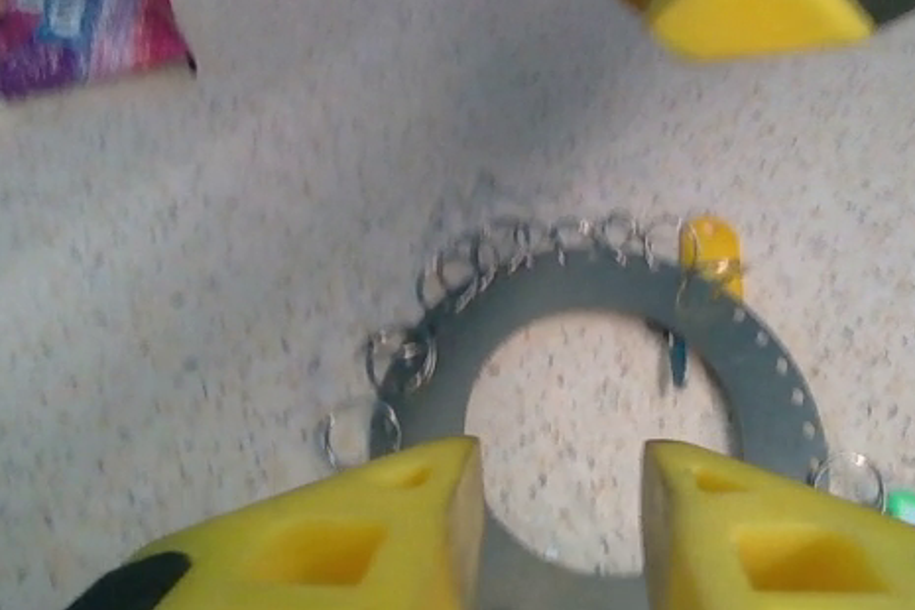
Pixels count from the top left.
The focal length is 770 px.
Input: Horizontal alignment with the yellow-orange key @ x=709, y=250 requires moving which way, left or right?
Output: Right.
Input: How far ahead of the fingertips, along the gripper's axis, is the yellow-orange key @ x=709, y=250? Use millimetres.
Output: Approx. 187 millimetres.
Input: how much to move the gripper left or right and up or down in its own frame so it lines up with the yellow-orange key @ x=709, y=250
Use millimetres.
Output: Right 56 millimetres; down 78 millimetres.
